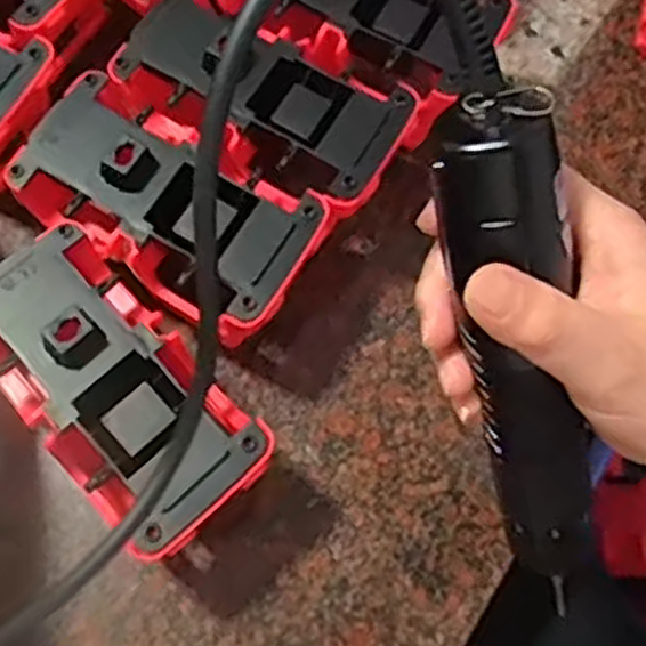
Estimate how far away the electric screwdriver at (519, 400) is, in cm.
30.7
